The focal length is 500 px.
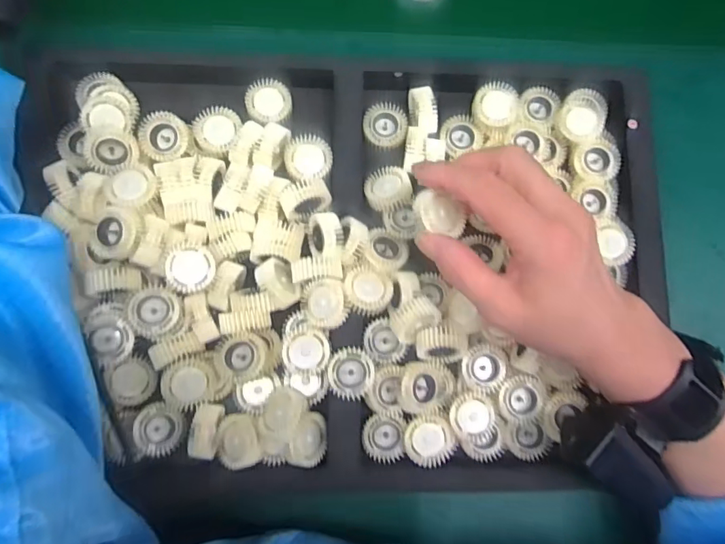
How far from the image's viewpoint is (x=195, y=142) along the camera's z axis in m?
0.35

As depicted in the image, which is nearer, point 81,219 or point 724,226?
point 81,219

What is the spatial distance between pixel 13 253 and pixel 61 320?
3.7 centimetres

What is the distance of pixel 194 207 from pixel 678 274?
1.216 ft

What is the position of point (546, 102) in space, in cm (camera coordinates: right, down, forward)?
(13.7, -12.6, 36.9)

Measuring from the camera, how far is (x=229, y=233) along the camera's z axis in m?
0.34

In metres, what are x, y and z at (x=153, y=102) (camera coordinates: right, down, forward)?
(-0.146, -0.119, 0.361)

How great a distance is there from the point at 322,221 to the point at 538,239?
140 millimetres

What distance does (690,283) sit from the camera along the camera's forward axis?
1.281 ft

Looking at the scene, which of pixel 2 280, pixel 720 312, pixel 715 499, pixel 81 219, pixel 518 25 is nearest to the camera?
pixel 2 280

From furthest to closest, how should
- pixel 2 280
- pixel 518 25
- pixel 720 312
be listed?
1. pixel 518 25
2. pixel 720 312
3. pixel 2 280

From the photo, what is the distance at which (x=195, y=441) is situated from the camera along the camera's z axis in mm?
311

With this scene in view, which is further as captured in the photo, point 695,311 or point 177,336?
point 695,311

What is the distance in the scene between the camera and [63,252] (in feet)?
0.81

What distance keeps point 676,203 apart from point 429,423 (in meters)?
0.28

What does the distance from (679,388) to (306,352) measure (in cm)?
21.0

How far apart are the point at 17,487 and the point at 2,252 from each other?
97 millimetres

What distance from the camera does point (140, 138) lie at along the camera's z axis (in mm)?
342

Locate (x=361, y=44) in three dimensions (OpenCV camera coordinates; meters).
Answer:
(0.000, -0.176, 0.392)

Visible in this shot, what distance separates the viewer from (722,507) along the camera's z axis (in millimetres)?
274

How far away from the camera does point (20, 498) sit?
17.6 cm

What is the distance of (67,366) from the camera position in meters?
0.24
